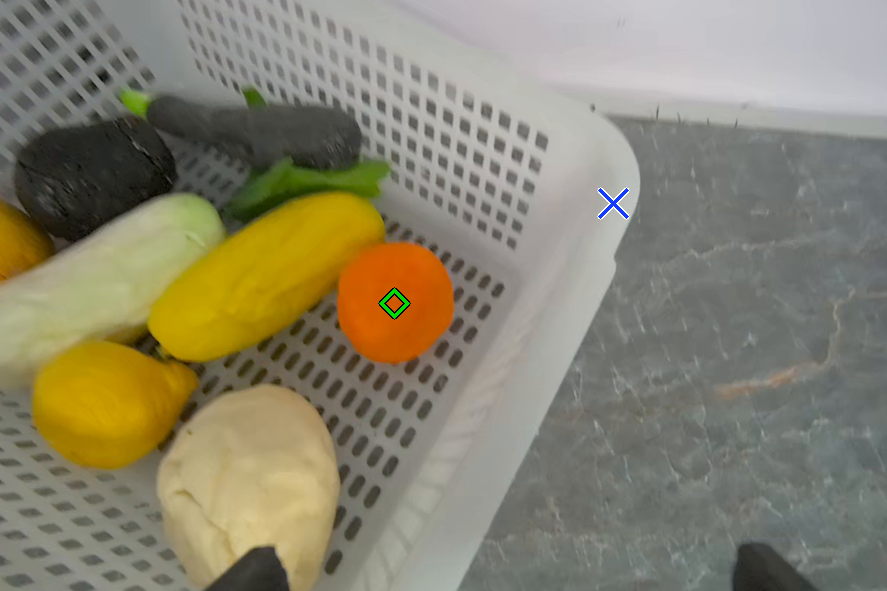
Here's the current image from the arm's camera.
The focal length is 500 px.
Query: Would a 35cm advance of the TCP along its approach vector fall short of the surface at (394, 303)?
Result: No
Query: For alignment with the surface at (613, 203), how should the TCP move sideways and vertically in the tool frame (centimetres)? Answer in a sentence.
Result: The offset is 5.0cm right and 2.5cm up.
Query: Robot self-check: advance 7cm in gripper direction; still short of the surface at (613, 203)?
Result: Yes
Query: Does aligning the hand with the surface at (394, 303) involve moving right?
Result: No
